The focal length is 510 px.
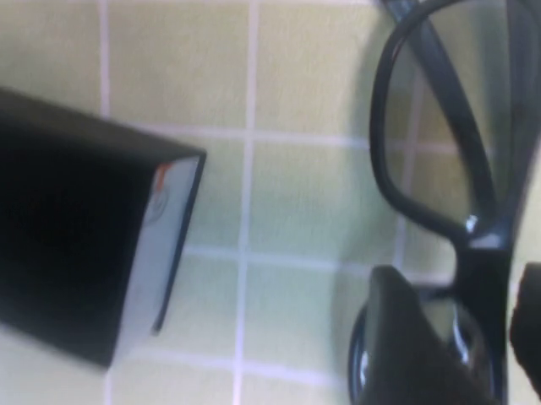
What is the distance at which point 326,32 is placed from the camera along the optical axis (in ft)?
0.472

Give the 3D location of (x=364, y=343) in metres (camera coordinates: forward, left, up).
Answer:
(0.158, -0.031, -0.042)

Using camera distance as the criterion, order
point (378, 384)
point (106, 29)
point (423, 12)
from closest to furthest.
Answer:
1. point (378, 384)
2. point (423, 12)
3. point (106, 29)

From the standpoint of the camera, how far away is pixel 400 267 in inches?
6.09

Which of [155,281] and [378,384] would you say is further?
[155,281]

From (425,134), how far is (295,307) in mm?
67

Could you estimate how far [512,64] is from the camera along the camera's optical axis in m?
0.135

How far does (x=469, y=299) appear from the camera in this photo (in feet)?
0.469

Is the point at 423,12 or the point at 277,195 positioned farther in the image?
the point at 277,195

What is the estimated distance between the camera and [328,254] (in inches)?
6.22

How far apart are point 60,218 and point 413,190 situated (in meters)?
0.097

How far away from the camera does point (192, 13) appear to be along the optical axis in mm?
150

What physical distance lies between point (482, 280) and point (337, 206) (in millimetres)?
45

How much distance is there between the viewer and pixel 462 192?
146 millimetres

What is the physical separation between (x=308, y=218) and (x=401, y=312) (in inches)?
2.64

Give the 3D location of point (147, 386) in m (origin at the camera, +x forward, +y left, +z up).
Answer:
(0.180, 0.041, -0.063)

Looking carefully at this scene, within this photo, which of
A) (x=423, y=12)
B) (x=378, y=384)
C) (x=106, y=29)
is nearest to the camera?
(x=378, y=384)

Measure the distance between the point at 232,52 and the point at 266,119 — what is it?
0.022 metres

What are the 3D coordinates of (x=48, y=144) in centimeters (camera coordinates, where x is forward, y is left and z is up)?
(12.7, 5.3, 1.6)

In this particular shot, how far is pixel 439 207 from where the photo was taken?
146mm

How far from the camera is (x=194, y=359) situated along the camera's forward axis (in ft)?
0.572

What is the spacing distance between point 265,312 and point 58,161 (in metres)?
0.079
